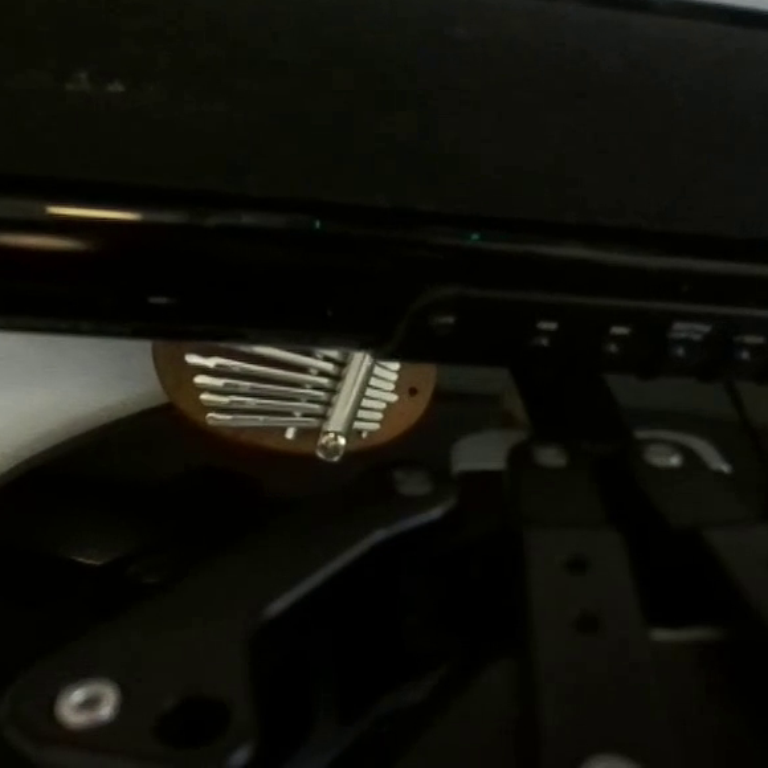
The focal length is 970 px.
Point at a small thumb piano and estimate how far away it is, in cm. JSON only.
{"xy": [297, 403], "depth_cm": 22.9}
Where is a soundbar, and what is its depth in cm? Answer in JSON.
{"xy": [268, 81], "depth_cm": 15.5}
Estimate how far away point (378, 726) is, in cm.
11.2
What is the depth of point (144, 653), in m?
0.091
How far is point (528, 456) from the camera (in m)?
0.129
